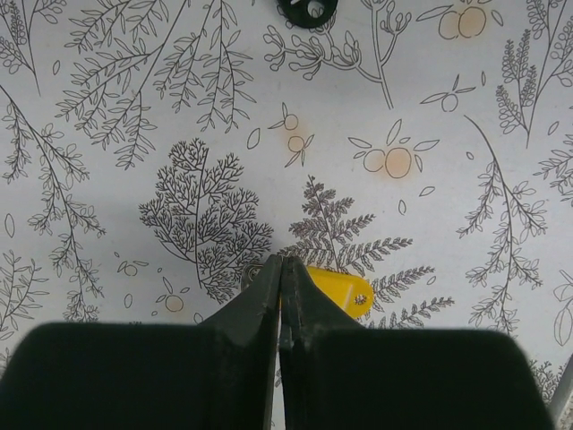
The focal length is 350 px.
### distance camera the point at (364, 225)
Around 15 cm.

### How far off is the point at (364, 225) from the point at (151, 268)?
Around 10 cm.

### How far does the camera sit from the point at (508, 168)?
Around 14 cm.

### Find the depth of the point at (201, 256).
Around 16 cm.

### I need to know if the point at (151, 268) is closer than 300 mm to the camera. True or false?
True.

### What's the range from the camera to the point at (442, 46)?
Around 13 cm.

